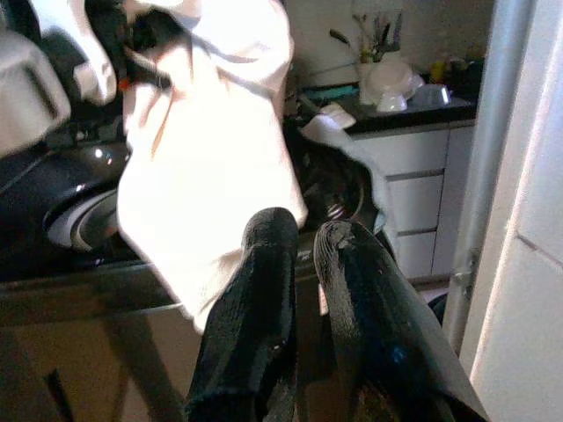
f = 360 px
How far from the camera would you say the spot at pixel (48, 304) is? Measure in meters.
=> Approximately 0.358 meters.
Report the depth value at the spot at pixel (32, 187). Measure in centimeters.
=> About 63.2 centimeters.
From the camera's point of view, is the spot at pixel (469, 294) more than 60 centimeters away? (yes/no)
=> no
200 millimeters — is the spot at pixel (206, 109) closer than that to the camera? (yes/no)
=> no
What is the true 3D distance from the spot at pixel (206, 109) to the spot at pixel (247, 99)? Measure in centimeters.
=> 3.8 centimeters or so.
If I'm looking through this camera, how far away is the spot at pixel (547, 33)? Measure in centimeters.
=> That's 25.9 centimeters.
